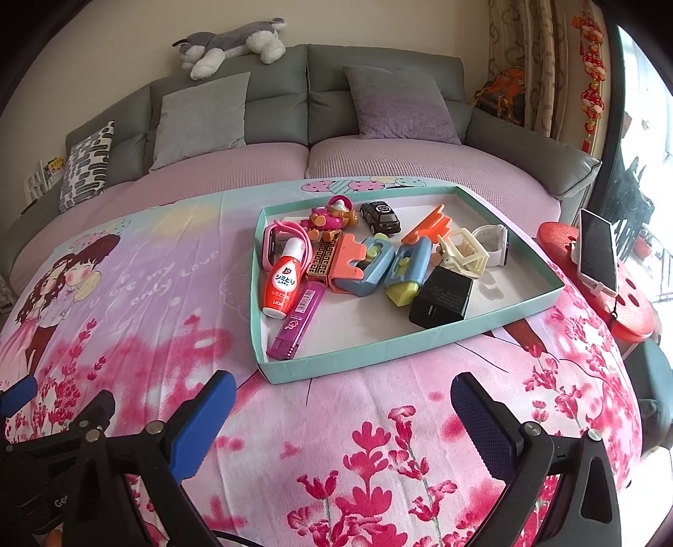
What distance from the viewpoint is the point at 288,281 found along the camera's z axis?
0.213m

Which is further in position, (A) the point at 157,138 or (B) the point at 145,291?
(A) the point at 157,138

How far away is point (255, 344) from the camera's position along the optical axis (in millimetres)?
166

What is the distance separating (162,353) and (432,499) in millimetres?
232

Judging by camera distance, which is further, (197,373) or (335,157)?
(335,157)

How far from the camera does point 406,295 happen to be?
0.196 m

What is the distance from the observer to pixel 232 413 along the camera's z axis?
0.501 feet

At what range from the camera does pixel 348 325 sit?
0.686ft

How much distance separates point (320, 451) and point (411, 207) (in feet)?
1.075

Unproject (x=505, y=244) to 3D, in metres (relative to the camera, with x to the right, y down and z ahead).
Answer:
(0.174, -0.056, 0.230)

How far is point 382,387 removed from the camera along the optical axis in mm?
168

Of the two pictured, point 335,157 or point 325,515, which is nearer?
point 325,515

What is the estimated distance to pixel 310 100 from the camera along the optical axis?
85.1 centimetres

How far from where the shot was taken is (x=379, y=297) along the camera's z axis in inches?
8.99

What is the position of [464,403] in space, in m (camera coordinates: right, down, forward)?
(0.050, 0.043, 0.090)

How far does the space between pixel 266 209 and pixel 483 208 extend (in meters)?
0.290

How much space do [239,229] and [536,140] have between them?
1.050 m

